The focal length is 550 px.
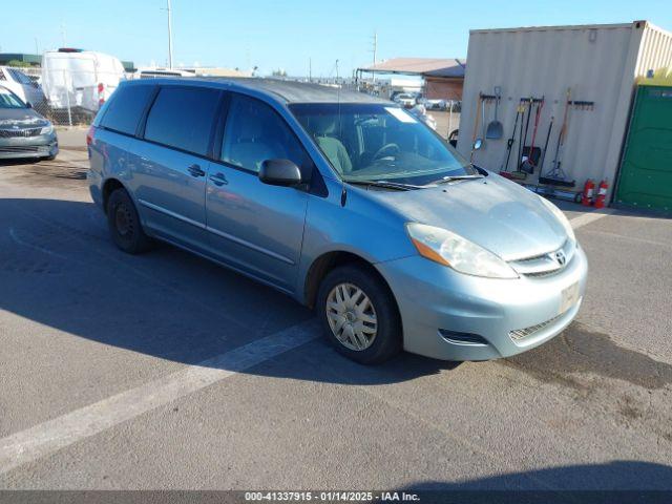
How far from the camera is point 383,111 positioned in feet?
15.5

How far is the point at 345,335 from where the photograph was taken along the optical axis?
378cm

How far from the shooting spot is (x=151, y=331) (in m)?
4.13

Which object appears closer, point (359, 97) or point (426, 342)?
point (426, 342)

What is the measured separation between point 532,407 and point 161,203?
3.60 m

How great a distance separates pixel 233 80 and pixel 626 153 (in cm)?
783

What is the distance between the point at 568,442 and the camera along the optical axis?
3.03 meters

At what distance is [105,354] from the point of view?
12.4 ft

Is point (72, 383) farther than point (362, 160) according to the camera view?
No

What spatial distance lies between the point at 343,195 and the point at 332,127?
2.57 feet

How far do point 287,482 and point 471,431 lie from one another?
3.61ft

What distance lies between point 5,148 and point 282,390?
1038 centimetres

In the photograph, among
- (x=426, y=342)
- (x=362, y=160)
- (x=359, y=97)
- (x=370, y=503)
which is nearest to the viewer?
(x=370, y=503)

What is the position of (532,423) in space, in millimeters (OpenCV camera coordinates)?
(1140, 994, 3195)

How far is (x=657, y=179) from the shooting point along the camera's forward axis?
31.4 ft

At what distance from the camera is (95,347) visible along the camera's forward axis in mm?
3873

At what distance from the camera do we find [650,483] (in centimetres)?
273

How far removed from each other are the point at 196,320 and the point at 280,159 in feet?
4.73

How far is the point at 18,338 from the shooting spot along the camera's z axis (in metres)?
3.99

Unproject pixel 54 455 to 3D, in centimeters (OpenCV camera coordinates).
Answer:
(-142, 102, 277)

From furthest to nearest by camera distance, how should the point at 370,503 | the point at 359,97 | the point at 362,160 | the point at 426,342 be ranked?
1. the point at 359,97
2. the point at 362,160
3. the point at 426,342
4. the point at 370,503

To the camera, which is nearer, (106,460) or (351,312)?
(106,460)

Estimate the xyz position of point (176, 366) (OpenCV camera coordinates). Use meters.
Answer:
(-1.05, 0.76, 3.64)
